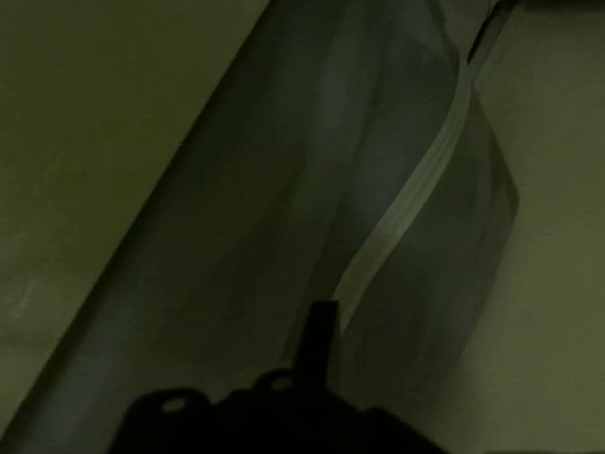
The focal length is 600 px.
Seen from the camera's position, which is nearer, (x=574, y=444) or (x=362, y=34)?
(x=362, y=34)

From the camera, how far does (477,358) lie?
0.661 metres

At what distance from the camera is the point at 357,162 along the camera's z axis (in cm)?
48.7

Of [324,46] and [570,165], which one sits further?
[570,165]

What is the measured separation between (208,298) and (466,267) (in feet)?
1.053

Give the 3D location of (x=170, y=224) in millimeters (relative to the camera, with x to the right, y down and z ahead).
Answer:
(-69, -1, 339)

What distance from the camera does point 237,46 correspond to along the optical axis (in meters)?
0.363

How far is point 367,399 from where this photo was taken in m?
0.522

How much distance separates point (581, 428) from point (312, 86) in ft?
1.447

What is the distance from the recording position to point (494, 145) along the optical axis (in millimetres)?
679

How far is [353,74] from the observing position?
18.73 inches

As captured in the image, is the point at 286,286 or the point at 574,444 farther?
the point at 574,444

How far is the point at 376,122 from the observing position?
0.503 meters

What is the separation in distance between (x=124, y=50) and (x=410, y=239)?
30.4 centimetres

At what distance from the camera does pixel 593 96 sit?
0.813m

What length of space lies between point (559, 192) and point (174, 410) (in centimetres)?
73.4

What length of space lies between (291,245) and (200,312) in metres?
0.096

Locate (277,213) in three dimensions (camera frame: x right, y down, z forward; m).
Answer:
(-0.016, -0.009, 0.424)

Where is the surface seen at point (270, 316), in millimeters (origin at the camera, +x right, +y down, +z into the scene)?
(-22, 63, 430)

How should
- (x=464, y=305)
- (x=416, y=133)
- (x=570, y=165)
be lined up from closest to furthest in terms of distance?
(x=416, y=133) < (x=464, y=305) < (x=570, y=165)

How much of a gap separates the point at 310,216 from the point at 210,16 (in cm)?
16.7

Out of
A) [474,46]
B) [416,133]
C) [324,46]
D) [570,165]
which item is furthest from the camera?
[474,46]

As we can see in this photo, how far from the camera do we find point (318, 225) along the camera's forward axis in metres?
0.462
